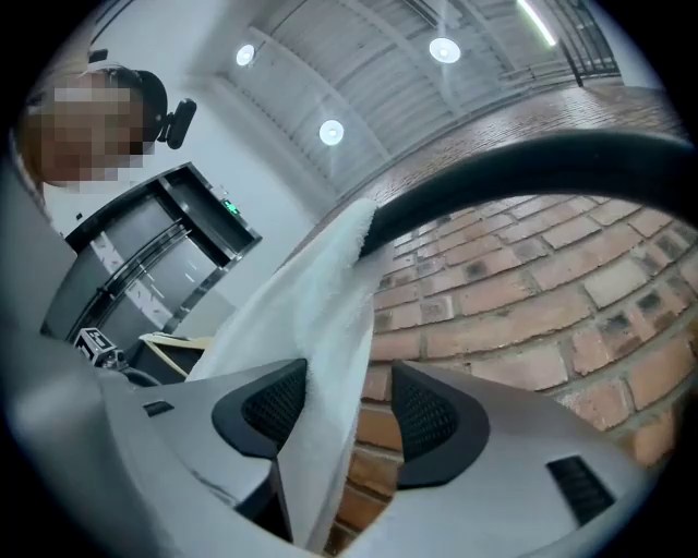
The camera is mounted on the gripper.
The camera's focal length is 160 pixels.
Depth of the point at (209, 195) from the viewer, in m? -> Approx. 2.013 metres
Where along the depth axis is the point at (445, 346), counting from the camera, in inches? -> Approx. 8.2 inches
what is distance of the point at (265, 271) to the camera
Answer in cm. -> Approx. 247.8 centimetres
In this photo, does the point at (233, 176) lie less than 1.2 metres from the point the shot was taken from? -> No
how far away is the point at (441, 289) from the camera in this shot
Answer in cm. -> Approx. 28.5 centimetres
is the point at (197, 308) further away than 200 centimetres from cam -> No
